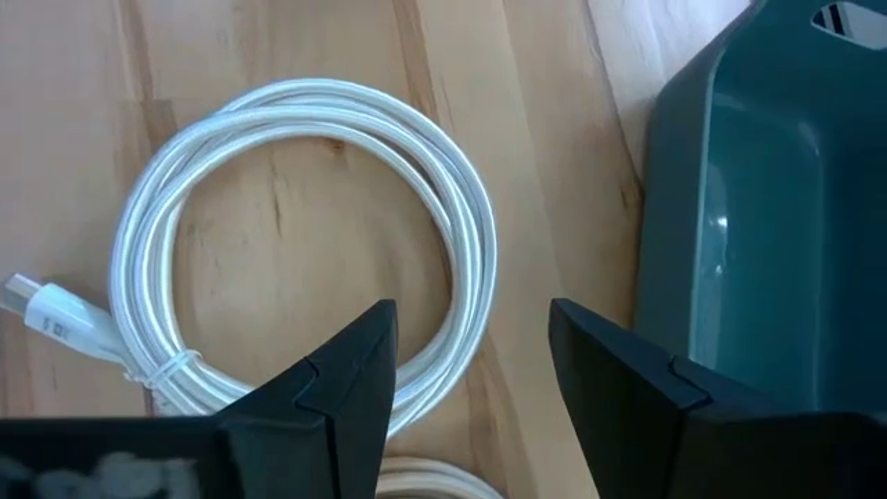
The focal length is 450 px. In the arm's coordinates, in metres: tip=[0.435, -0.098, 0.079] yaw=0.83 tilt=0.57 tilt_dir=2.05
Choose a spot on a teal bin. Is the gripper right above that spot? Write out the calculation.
Teal bin: pixel (762, 208)
Where the gripper would land: (425, 326)
Gap right in the picture: about 0.190 m
Gap up in the picture: about 0.064 m
Picture right, in the arm's axes = (cos(yaw), sin(yaw)) = (cos(0.83), sin(0.83)) = (0.675, 0.738)
Picture up, in the arm's axes = (-sin(yaw), cos(yaw)) = (-0.738, 0.675)
Move = gap right * picture right + gap up * picture up = 0.190 * (0.675, 0.738) + 0.064 * (-0.738, 0.675) = (0.081, 0.183) m
Target = tip + move = (0.435, -0.098) + (0.081, 0.183) = (0.516, 0.085) m
Distance to move = sqrt(0.081^2 + 0.183^2) = 0.200 m
Lined up (within 0.02 m)? 0.200 >= 0.02, so no
